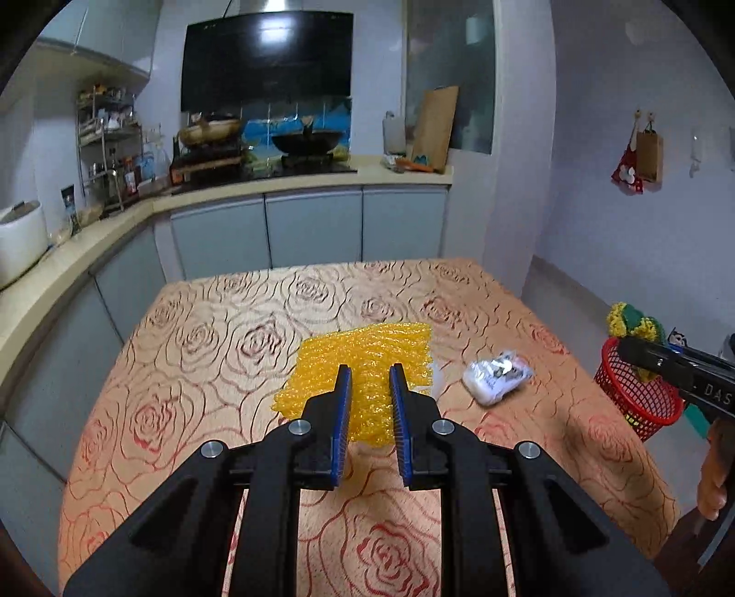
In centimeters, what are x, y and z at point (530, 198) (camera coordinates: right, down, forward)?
(63.5, -41.7, 91.4)

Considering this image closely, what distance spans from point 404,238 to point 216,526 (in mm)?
1182

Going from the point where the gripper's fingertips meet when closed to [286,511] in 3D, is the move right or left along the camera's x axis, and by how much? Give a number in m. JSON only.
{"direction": "left", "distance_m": 0.016}

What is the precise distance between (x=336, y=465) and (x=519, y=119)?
43.29 inches

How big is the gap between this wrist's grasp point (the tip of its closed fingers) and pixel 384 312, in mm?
279

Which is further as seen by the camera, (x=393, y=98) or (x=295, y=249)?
(x=393, y=98)

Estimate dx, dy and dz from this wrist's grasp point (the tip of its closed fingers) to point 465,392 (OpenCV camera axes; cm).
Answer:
(10.7, 6.0, 15.4)

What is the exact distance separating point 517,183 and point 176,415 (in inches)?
44.51

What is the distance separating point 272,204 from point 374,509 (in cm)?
96.1

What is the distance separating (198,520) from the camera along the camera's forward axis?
0.128 ft

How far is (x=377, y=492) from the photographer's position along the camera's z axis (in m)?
0.19

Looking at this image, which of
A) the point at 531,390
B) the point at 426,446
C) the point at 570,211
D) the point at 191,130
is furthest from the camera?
the point at 570,211

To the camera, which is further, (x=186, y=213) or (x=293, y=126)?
(x=293, y=126)

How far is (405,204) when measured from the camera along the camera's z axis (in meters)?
1.08

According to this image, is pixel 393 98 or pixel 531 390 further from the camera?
pixel 393 98

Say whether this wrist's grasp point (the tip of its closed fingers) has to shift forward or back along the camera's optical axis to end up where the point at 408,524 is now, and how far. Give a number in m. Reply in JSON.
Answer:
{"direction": "forward", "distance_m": 0.038}

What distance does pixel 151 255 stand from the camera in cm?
77.9

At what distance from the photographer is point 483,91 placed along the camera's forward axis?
2.427 ft

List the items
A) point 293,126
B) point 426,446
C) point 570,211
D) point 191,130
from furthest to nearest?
point 570,211 > point 293,126 > point 191,130 > point 426,446

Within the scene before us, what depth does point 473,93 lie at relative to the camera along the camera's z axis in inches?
31.44

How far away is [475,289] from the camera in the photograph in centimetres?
47.5

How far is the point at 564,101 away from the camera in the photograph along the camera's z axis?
1.39m

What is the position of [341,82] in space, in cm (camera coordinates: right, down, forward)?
(-13.0, -111.3, 108.9)

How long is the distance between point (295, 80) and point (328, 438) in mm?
1516

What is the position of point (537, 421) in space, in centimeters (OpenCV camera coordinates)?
(18.2, 12.4, 24.4)

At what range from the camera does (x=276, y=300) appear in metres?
0.43

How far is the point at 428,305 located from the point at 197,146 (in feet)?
3.65
